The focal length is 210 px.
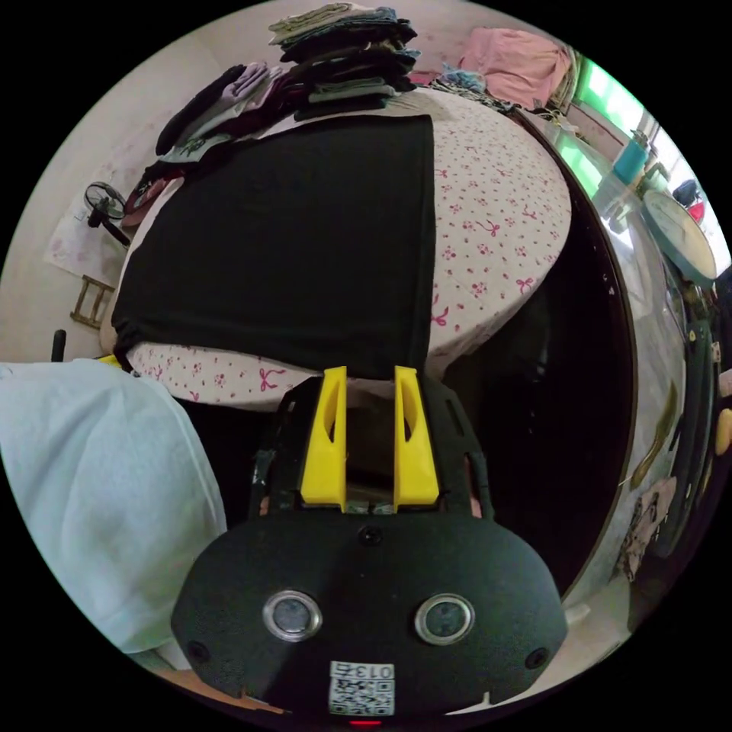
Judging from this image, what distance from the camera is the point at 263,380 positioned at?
0.656ft

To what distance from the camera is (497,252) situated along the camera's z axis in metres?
0.188

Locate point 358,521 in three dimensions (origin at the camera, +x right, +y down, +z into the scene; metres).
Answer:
(-0.002, 0.039, 0.047)

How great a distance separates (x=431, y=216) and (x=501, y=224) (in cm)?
9.1

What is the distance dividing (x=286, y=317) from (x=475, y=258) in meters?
0.207

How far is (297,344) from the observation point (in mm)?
197

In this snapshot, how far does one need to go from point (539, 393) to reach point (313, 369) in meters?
0.593

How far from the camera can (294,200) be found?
233mm

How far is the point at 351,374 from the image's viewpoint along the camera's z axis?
7.44 inches

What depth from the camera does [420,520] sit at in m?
0.047

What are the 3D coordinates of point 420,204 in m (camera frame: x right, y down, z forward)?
(0.065, -0.199, 0.205)

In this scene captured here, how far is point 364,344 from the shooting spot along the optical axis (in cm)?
18.8

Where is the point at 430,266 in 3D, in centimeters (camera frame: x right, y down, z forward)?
(6.3, -10.3, 19.1)

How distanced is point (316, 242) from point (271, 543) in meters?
0.258

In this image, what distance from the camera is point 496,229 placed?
0.192 m

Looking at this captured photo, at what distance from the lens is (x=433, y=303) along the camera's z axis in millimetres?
189

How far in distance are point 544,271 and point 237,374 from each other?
1.200 ft

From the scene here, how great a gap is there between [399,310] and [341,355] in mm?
67
